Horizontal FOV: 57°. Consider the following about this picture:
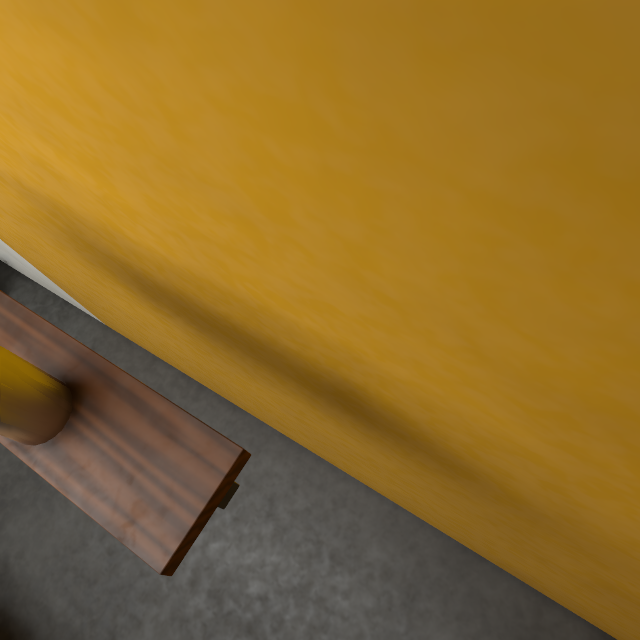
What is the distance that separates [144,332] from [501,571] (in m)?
1.551

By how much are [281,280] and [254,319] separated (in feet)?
0.903

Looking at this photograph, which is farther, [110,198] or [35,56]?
[110,198]

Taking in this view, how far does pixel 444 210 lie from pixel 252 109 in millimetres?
155

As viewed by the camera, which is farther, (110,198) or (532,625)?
(532,625)

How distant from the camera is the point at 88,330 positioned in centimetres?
299.1

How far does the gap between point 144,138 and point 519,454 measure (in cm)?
59.5

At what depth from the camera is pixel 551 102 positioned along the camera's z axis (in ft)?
0.892

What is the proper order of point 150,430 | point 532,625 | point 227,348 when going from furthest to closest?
point 532,625, point 227,348, point 150,430

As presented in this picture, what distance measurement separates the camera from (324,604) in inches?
86.30

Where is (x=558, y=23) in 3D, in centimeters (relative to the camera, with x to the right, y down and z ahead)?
(9.5, -11.8, 23.7)

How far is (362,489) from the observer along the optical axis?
2346 millimetres

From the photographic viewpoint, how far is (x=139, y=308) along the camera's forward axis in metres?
1.707

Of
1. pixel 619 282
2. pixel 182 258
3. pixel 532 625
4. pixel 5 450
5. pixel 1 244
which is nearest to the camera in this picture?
pixel 619 282

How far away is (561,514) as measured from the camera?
92.9 cm

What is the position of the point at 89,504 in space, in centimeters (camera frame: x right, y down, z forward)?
(-27.1, 21.7, 69.8)

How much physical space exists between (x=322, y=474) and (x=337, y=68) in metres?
2.209

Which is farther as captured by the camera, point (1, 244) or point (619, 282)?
point (1, 244)

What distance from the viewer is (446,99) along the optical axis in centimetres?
30.8

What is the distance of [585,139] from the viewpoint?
0.915ft

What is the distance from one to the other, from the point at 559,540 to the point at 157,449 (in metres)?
0.798

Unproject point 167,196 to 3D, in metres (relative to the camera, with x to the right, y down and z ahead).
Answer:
(-0.180, -0.146, 0.702)

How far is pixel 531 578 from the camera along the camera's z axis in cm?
186.5
